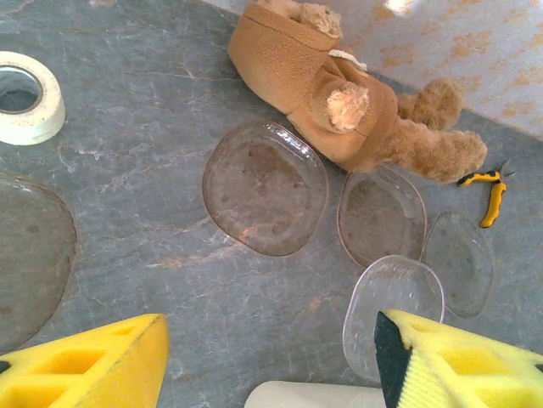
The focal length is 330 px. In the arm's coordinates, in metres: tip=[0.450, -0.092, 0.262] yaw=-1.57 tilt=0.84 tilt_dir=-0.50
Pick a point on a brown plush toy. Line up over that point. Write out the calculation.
Brown plush toy: at (285, 51)
Spot straight below the gripper: (148, 304)
Offset right in the image ~ 0.098 m
Offset up in the image ~ 0.242 m
Image right, in the arm's axes = (cos(yaw), sin(yaw)) = (cos(-1.57), sin(-1.57)) = (0.001, -1.000)
Image up, in the arm's axes = (-sin(yaw), cos(yaw)) = (1.000, 0.001)
Move = offset right * image right + offset up * image up = 0.098 * (0.001, -1.000) + 0.242 * (1.000, 0.001) = (0.242, -0.098) m
New position = tip + move = (0.450, -0.092) + (0.242, -0.098) = (0.692, -0.190) m
Distance to move = sqrt(0.242**2 + (-0.098)**2) = 0.261 m
Lined up before the move (within 0.02 m)? 0.261 >= 0.02, so no
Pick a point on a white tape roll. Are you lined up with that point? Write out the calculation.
White tape roll: at (27, 125)
Spot straight below the gripper: (148, 304)
Offset right in the image ~ -0.109 m
Offset up in the image ~ 0.140 m
Image right, in the arm's axes = (cos(yaw), sin(yaw)) = (cos(-1.57), sin(-1.57)) = (0.001, -1.000)
Image up, in the arm's axes = (-sin(yaw), cos(yaw)) = (1.000, 0.001)
Move = offset right * image right + offset up * image up = -0.109 * (0.001, -1.000) + 0.140 * (1.000, 0.001) = (0.140, 0.109) m
New position = tip + move = (0.450, -0.092) + (0.140, 0.109) = (0.590, 0.017) m
Distance to move = sqrt(0.140**2 + 0.109**2) = 0.177 m
Lined up (within 0.02 m)? 0.177 >= 0.02, so no
